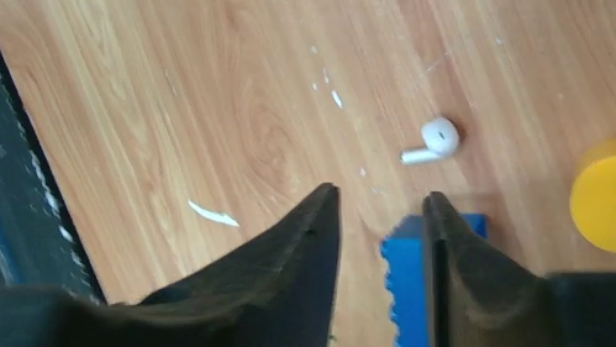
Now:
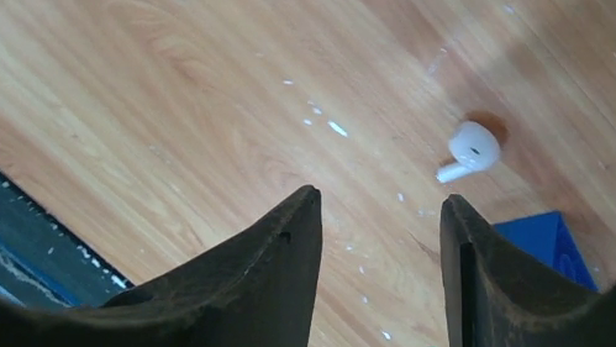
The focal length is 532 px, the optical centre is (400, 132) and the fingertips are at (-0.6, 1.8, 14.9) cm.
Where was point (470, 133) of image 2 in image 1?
[440, 125]
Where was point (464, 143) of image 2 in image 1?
[434, 130]
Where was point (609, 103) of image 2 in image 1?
[545, 129]
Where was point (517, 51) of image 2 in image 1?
[495, 73]
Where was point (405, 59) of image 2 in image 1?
[411, 55]
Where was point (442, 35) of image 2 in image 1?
[446, 46]
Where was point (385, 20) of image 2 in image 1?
[409, 22]
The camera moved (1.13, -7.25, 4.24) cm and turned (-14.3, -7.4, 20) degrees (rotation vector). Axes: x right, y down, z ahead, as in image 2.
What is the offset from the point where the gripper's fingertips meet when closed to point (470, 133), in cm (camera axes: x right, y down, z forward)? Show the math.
Match in image 1: (440, 125)
Lens distortion: small
Without the rotation = (440, 125) rotated by (14.3, 7.4, -20) degrees = (483, -37)
Shift in y = -37 - 133 = -170 px
Pixels from centre = -37 - 132 = -169 px
Depth = (focal length × move down - pixels from centre × move ahead) / shift = (532 × (-7.25) - (-169) × 4.24) / (-170) = (-3857 - (-716.56)) / (-170) = -3140.44 / (-170) = 18.5 cm
Right of the camera = (x - centre x) × depth / focal length = (470 - 400) × 18.5 / 532 = 2.4 cm
Down from the camera = (y - centre y) × depth / focal length = (133 - 132) × 18.5 / 532 = 0.0 cm
Offset = (right, down, depth) - fingertips = (2.4, 0.0, 18.5) - (-0.6, 1.8, 14.9) = (3.0, -1.8, 3.6) cm
If I closed now, would that point be between the fingertips? no
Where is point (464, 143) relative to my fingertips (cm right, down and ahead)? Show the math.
Match in image 1: (434, 130)
Lens distortion: small
Without the rotation = (434, 130) rotated by (14.3, 7.4, -20) degrees = (479, -29)
Shift in y = -29 - 143 = -172 px
Pixels from centre = -29 - 132 = -161 px
Depth = (focal length × move down - pixels from centre × move ahead) / shift = (532 × (-7.25) - (-161) × 4.24) / (-172) = (-3857 - (-682.64)) / (-172) = -3174.36 / (-172) = 18.5 cm
Right of the camera = (x - centre x) × depth / focal length = (464 - 400) × 18.5 / 532 = 2.2 cm
Down from the camera = (y - centre y) × depth / focal length = (143 - 132) × 18.5 / 532 = 0.4 cm
Offset = (right, down, depth) - fingertips = (2.2, 0.4, 18.5) - (-0.6, 1.8, 14.9) = (2.8, -1.4, 3.6) cm
If I closed now, would that point be between the fingertips? no
